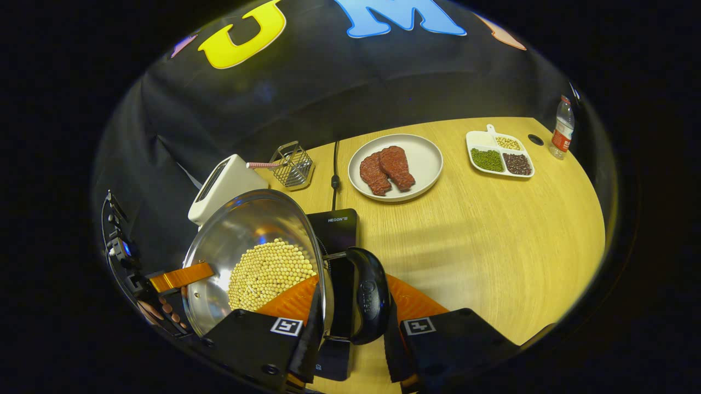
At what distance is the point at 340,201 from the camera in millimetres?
375

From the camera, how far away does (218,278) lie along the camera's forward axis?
18.2 cm

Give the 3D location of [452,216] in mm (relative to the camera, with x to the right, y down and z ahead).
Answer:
(169, 30, 261)

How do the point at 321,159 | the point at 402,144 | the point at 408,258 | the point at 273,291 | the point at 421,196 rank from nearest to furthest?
the point at 273,291 < the point at 408,258 < the point at 421,196 < the point at 402,144 < the point at 321,159

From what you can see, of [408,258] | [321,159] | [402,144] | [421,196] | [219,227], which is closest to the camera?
[219,227]

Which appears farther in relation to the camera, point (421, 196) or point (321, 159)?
point (321, 159)

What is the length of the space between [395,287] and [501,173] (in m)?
0.321

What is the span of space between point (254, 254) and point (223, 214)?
7.8 centimetres

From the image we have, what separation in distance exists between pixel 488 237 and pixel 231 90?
754mm

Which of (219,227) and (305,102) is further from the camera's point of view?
(305,102)

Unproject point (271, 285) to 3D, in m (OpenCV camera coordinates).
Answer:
(-0.089, 0.107, 0.161)

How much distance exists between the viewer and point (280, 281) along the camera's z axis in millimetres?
161

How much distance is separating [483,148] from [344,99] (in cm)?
38.2

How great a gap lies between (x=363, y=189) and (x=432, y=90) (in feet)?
1.225

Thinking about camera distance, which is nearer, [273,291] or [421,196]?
[273,291]

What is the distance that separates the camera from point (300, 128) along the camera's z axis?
0.495 metres

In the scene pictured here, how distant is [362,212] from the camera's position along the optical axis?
1.107 feet

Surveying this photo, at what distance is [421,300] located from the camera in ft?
0.270

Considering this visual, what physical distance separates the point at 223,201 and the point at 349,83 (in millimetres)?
457

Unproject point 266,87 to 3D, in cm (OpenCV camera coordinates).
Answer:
(-24.0, -36.5, 35.8)

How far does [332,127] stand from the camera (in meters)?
0.492

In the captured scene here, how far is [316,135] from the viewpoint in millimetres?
518

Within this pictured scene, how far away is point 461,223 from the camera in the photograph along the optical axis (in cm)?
24.7
